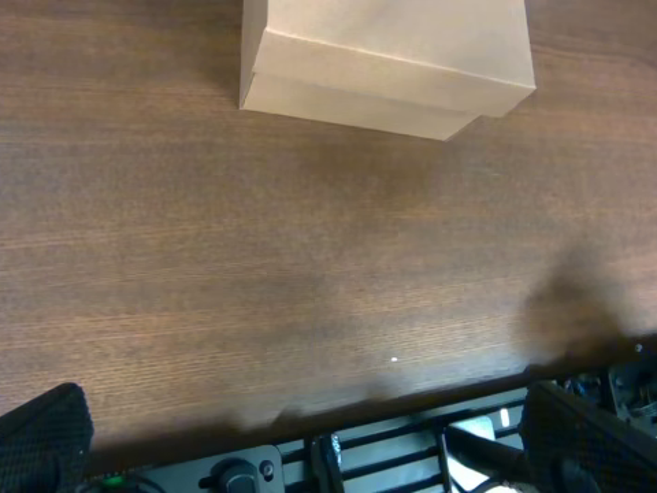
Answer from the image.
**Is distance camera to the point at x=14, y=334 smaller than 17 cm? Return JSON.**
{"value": false}

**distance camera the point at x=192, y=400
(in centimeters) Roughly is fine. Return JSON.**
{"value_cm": 30}

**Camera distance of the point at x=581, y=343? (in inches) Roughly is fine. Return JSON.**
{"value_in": 17}

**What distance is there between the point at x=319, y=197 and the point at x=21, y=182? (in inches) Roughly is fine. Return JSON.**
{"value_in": 8}

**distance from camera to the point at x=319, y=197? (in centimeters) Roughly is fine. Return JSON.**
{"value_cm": 36}

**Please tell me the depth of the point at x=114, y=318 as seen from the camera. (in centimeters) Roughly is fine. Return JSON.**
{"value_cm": 29}

